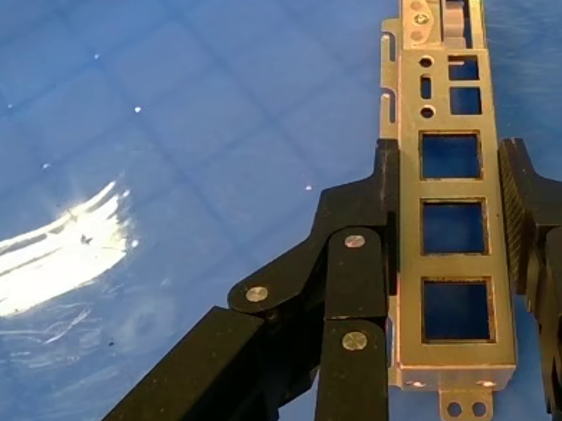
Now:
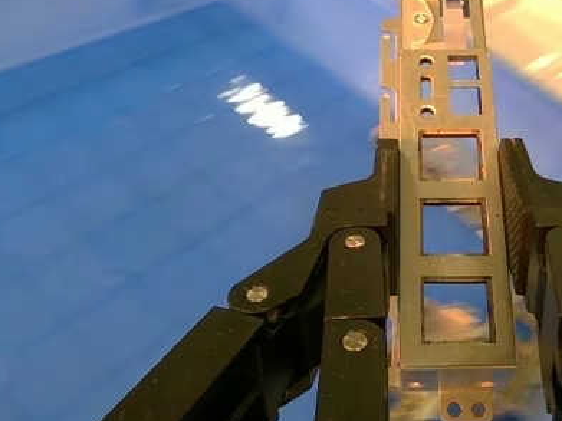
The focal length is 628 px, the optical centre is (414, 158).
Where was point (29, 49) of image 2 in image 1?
out of view
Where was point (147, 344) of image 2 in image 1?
hidden
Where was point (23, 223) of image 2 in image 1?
[188, 103]
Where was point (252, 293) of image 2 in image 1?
on the gripper
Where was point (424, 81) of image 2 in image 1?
moved
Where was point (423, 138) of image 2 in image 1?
moved
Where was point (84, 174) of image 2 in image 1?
[262, 31]
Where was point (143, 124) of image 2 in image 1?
out of view
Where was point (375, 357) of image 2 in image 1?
on the gripper
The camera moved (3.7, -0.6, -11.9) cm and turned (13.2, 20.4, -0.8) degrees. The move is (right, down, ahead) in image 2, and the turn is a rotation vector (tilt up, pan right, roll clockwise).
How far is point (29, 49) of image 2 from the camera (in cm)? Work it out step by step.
Same point in image 1: out of view, so can't triangulate
Depth by eye ≈ 36.0 cm
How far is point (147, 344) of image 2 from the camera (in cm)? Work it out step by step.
Same point in image 1: hidden, so can't triangulate
Depth by eye ≈ 26.4 cm
